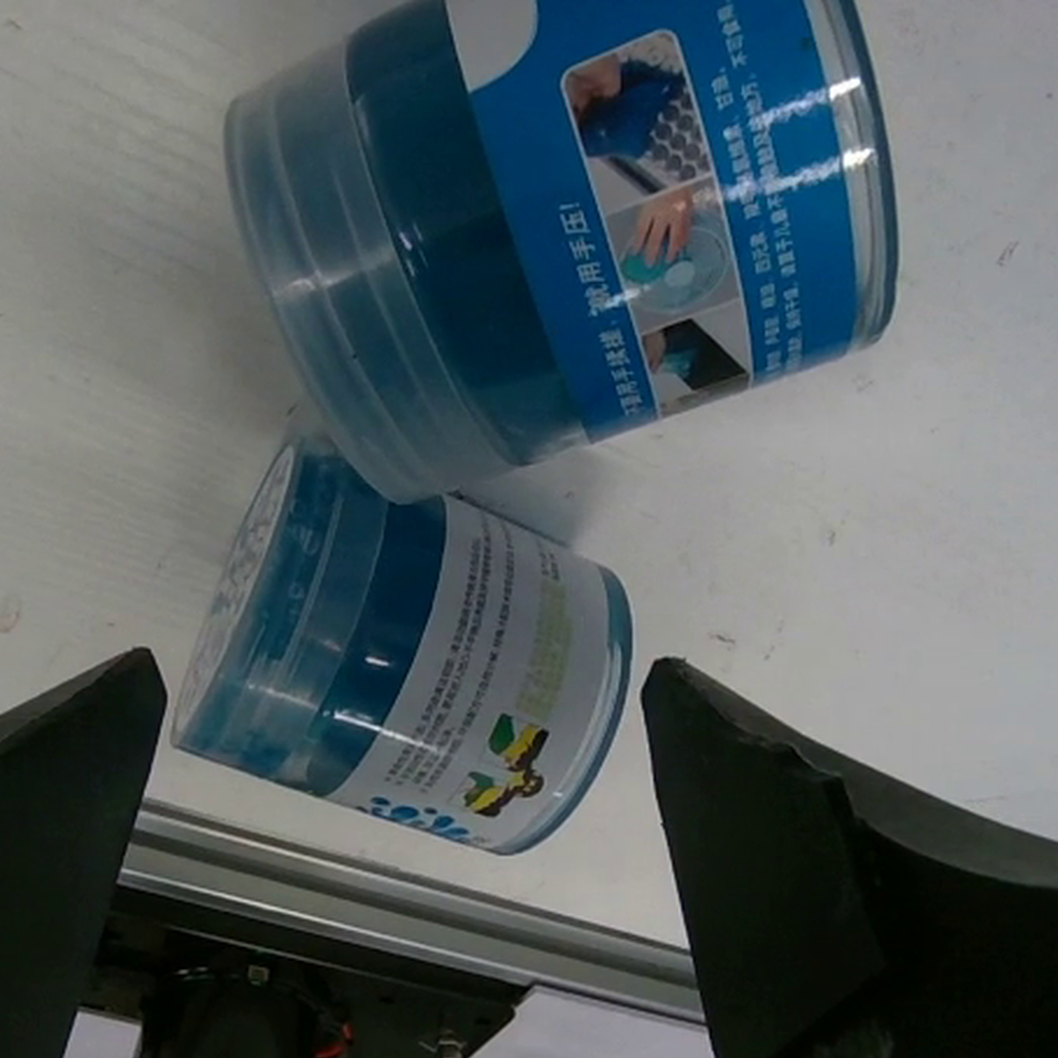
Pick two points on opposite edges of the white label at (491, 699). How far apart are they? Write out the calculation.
True span ≈ 5.8 cm
Opposite edges: (439, 834), (552, 546)
Span in the image = sqrt((552 - 439)^2 + (834 - 546)^2) = 309 px
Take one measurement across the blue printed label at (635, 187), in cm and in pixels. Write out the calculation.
True span ≈ 3.5 cm
Opposite edges: (510, 224), (836, 129)
Span in the image = sqrt((836 - 510)^2 + (224 - 129)^2) = 340 px
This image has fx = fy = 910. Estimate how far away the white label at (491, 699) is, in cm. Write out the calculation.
Distance from the camera = focal length * true span / span in the image = 910 * 5.8 / 309 = 17.1 cm
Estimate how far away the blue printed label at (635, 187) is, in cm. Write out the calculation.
Distance from the camera = focal length * true span / span in the image = 910 * 3.5 / 340 = 9.4 cm
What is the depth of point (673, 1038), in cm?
36.4
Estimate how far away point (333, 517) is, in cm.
15.3
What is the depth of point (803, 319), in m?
0.107
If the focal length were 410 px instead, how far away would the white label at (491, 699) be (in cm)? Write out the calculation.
Distance from the camera = focal length * true span / span in the image = 410 * 5.8 / 309 = 7.7 cm
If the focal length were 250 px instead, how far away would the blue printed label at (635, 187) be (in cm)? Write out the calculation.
Distance from the camera = focal length * true span / span in the image = 250 * 3.5 / 340 = 2.6 cm
